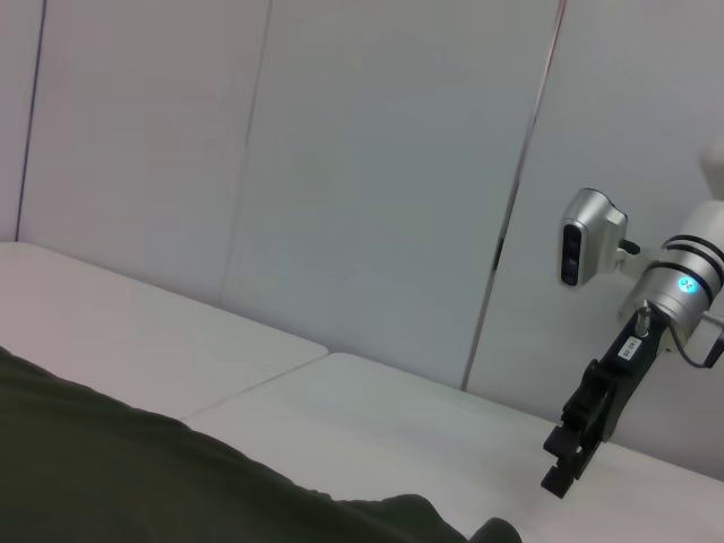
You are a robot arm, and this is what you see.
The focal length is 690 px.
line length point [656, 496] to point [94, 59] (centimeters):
88.3
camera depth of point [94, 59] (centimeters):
97.2
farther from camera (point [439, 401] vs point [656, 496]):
point [439, 401]
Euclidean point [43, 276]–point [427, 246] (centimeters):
50.4
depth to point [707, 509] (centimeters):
65.1
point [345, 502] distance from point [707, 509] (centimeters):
37.2
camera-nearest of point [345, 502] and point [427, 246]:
point [345, 502]
